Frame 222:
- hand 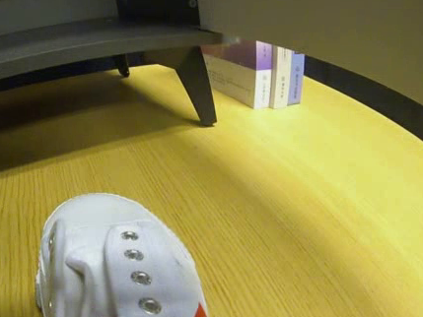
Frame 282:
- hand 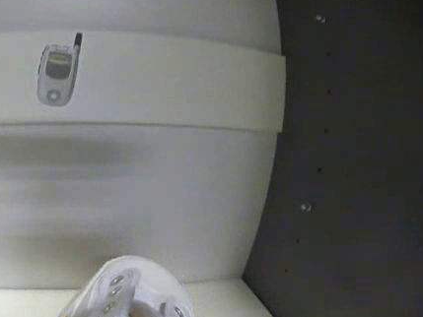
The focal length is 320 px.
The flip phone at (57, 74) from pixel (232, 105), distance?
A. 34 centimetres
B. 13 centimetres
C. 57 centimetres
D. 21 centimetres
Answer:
B.
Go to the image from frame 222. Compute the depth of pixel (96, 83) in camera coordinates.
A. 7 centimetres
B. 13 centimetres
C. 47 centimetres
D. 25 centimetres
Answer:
C.
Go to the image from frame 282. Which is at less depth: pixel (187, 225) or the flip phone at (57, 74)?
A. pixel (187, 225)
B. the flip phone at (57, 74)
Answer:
B.
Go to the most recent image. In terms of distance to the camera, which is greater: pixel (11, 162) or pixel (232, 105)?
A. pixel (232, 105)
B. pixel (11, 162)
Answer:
A.
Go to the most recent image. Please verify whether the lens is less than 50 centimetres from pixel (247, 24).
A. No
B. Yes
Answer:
B.
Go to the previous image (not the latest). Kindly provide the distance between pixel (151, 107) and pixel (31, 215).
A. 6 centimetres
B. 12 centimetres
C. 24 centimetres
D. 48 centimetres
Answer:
C.
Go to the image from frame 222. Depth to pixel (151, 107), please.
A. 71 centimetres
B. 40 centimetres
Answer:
B.
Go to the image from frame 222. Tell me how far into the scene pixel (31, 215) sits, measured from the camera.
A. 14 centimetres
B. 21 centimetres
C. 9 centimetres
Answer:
B.
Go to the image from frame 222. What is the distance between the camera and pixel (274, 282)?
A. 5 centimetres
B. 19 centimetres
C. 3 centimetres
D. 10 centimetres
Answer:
B.
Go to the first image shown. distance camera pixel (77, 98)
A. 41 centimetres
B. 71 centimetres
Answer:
A.
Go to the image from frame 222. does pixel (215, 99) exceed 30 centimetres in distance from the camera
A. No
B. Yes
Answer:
B.
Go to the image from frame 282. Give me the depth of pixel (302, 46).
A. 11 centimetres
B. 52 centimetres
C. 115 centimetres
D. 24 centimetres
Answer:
D.
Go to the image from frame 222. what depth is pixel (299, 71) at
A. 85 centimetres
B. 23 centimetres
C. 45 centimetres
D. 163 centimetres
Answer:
C.
